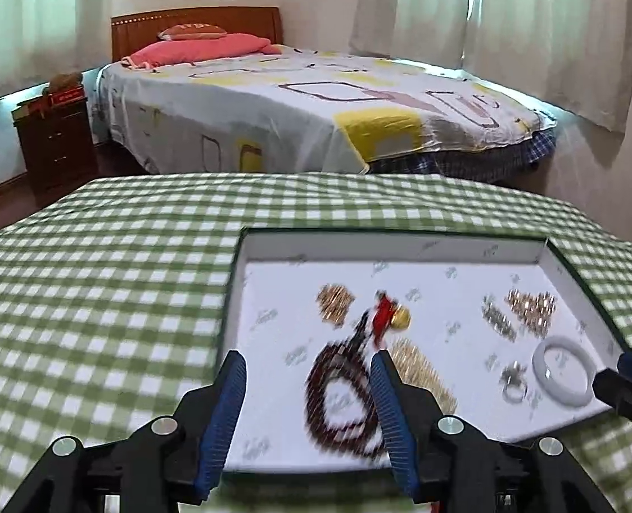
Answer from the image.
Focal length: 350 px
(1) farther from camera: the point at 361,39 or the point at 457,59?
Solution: the point at 361,39
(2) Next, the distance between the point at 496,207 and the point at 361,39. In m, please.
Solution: 1.873 metres
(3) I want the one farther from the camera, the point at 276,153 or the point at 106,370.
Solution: the point at 276,153
